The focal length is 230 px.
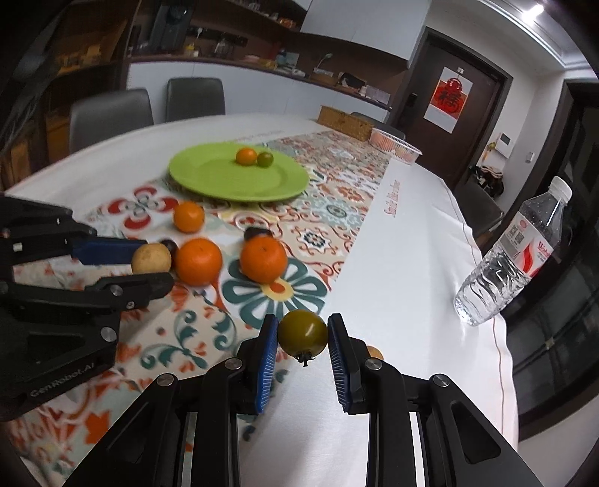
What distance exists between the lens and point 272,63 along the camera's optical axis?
5.339 feet

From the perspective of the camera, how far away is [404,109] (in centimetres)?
179.5

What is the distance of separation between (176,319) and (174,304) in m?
0.014

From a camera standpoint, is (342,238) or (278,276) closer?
(278,276)

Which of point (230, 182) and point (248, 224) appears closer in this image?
point (248, 224)

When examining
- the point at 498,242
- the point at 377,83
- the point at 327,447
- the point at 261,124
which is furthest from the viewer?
the point at 377,83

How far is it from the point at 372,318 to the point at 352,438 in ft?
0.371

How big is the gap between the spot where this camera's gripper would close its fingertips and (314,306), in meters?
0.070

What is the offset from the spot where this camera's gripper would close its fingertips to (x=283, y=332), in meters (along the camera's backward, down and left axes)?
(0.016, 0.001, 0.011)

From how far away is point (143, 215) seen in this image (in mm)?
215

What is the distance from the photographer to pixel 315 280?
22.2 centimetres

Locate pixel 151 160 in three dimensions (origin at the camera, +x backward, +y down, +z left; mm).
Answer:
(-312, -169, 265)

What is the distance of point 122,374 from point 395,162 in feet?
3.238

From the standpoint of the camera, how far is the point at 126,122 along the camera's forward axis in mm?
576

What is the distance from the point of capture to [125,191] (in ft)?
0.771

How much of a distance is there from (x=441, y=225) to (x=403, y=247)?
0.723ft

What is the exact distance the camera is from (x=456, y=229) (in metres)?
0.486

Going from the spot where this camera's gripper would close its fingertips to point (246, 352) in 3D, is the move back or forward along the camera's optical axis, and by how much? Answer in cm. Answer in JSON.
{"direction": "back", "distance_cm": 4.5}

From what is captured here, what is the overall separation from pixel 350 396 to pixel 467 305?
26.1 centimetres

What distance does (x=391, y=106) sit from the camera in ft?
5.531

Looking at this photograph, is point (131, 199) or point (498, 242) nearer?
point (498, 242)

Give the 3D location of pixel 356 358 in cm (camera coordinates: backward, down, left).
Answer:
(-7.7, 3.7, -1.9)

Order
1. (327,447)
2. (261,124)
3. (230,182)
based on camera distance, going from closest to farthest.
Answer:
(327,447) → (230,182) → (261,124)

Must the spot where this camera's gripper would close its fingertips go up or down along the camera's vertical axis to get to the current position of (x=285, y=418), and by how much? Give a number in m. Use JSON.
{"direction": "down", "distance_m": 0.067}

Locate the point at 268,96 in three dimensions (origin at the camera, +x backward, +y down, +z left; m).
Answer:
(-1.474, -1.264, 0.274)

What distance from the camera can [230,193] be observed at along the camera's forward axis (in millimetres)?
264

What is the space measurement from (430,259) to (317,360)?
0.852 ft
